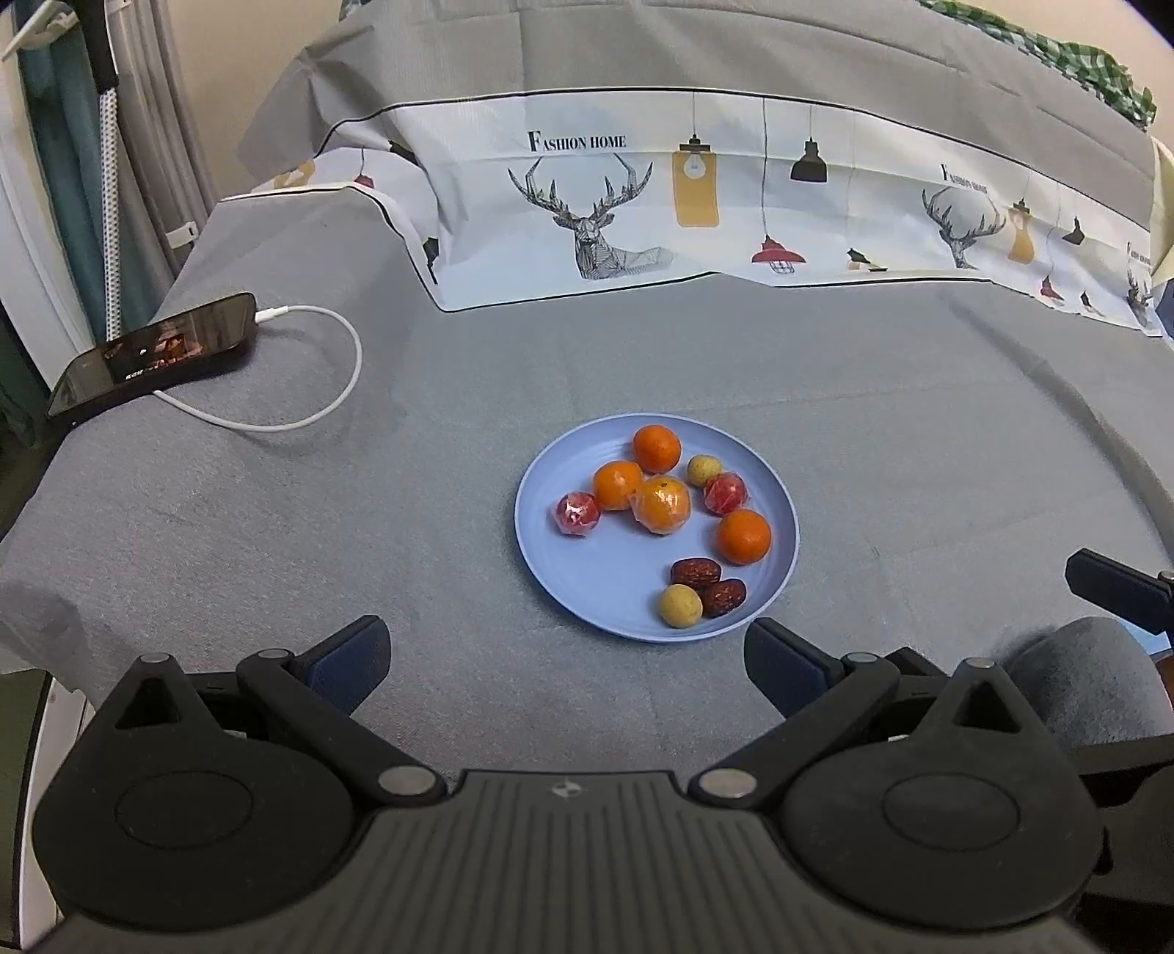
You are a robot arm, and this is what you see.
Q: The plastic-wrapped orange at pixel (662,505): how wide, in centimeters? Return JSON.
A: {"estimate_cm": 4.0}
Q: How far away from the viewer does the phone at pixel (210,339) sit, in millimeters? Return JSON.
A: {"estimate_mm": 273}
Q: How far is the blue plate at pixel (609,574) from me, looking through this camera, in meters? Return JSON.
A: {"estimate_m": 0.363}
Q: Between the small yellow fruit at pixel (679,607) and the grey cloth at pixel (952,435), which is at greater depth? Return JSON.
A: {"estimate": "grey cloth"}
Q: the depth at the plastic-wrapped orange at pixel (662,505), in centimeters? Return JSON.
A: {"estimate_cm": 36.2}
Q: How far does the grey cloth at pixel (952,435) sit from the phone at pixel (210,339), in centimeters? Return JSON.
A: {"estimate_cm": 62.8}
